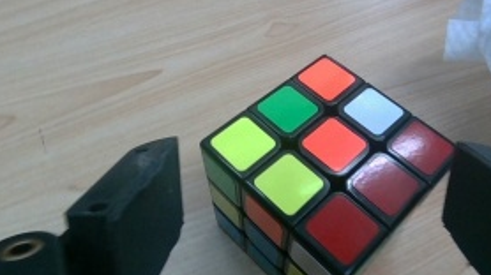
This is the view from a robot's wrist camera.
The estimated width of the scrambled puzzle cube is 5.3 cm.
